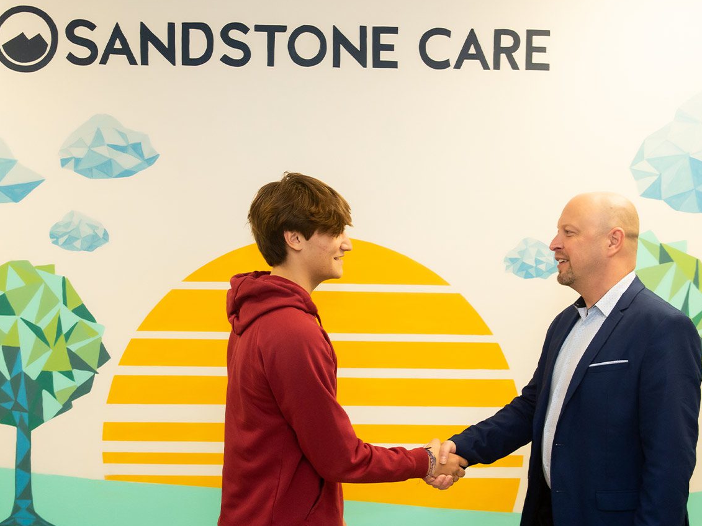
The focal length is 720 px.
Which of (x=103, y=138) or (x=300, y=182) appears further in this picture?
(x=103, y=138)

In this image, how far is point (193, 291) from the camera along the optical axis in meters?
2.91

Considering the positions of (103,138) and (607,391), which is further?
(103,138)

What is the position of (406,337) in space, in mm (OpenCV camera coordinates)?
(228, 305, 2919)

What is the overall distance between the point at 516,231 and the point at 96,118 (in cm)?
175

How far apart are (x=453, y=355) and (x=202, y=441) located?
42.6 inches

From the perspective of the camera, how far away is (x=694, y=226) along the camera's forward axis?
292cm

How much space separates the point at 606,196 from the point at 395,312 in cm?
103

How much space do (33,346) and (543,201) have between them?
215 cm

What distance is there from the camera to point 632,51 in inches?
113

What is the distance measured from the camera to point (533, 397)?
8.43ft

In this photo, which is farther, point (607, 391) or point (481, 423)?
point (481, 423)

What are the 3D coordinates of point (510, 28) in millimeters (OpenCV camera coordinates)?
(640, -943, 2866)

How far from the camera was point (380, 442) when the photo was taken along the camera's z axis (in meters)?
2.94

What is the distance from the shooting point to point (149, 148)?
9.41ft

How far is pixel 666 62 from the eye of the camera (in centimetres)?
288

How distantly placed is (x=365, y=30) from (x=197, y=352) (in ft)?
4.79

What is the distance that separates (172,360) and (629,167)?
2010mm

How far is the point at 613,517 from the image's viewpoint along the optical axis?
6.59ft

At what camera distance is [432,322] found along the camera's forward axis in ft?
9.58

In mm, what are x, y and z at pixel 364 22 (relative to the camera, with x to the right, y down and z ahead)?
(52, -961, 2859)
